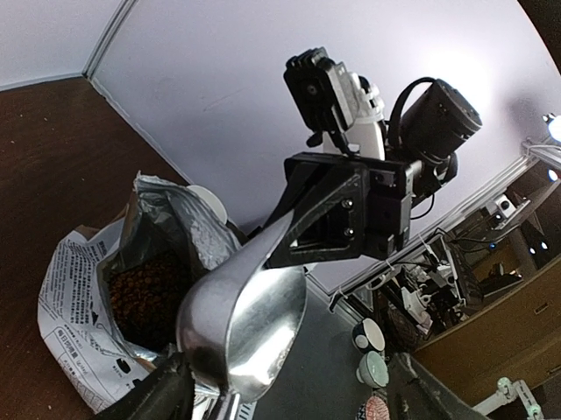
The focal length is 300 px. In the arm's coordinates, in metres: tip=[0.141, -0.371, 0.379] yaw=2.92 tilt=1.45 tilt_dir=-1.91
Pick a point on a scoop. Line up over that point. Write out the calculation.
Scoop: pixel (223, 339)
Going straight down, the gripper lands at: (253, 387)
Gap right in the picture ≈ -0.026 m
Gap up in the picture ≈ 0.004 m
Picture right, in the arm's axes = (cos(yaw), sin(yaw)) = (cos(2.92), sin(2.92)) = (-0.976, 0.220)
Picture up, in the arm's axes = (-sin(yaw), cos(yaw)) = (-0.220, -0.976)
Move = gap right × picture right + gap up × picture up = -0.026 × (-0.976, 0.220) + 0.004 × (-0.220, -0.976) = (0.024, -0.010) m
Target = tip + move = (0.141, -0.371) + (0.024, -0.010) = (0.165, -0.381) m
Distance to move = √(0.024² + (-0.010)²) = 0.026 m
Already lined up (within 0.02 m)? 0.026 ≥ 0.02, so no
